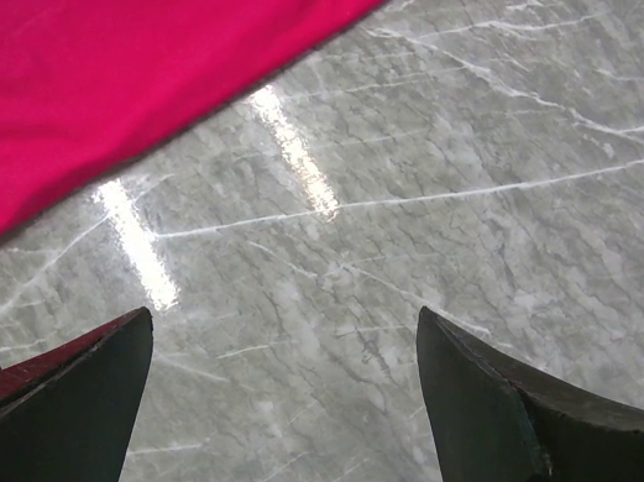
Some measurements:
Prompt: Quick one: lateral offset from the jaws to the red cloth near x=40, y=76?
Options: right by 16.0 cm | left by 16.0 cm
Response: left by 16.0 cm

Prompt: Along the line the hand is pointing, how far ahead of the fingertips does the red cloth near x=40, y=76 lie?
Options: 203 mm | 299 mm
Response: 203 mm

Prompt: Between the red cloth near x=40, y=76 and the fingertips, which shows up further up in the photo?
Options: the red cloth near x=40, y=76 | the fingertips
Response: the red cloth near x=40, y=76

